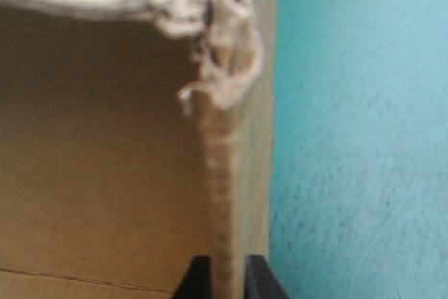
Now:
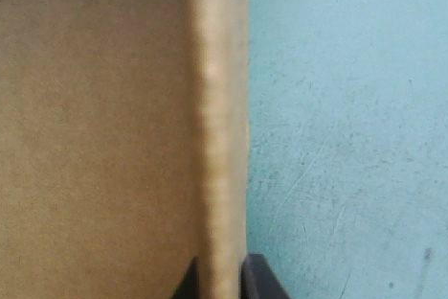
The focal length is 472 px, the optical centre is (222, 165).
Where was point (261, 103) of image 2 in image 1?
[323, 130]
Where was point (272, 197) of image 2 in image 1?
[346, 254]
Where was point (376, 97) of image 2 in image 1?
out of view
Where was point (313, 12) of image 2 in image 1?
[384, 19]
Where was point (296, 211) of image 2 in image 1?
[384, 272]
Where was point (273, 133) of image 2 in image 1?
[341, 167]
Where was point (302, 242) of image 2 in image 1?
out of view
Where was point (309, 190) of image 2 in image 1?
[402, 241]
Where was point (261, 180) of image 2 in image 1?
[329, 230]
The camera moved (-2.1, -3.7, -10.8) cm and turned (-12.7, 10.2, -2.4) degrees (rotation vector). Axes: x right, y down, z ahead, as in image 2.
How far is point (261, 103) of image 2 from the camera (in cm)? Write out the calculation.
In image 1: (323, 130)
Lens distortion: small
With the camera's turn undone = (323, 130) rotated by (12.7, -10.2, 2.4) degrees = (243, 26)
Shift in y = 26 - 103 = -77 px
Pixels from centre = 26 - 165 = -139 px
Depth = (focal length * move down - pixels from centre * move ahead) / shift = (472 * (-3.7) - (-139) * (-10.8)) / (-77) = (-1746.4 - 1501.2) / (-77) = -3247.6 / (-77) = 42.2 cm
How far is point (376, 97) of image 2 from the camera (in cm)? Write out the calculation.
In image 1: out of view, so can't triangulate
Estimated depth ≈ 41.2 cm
